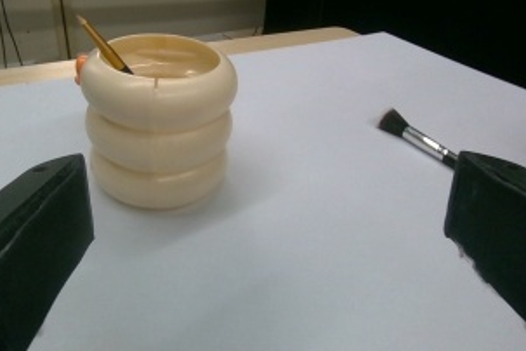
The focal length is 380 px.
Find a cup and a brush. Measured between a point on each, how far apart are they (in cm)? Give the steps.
Cup: pixel (158, 115), depth ≈ 21.7 cm
Brush: pixel (106, 51), depth ≈ 23.8 cm
Offset in the image plane ≈ 5.6 cm
Depth offset = 23.8 − 21.7 = 2.1 cm
Distance = √(offset in the image plane² + depth offset²) = √(5.6² + 2.1²) = 6.0 cm
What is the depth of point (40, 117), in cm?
34.8
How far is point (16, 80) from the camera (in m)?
0.45
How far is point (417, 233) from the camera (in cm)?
27.4
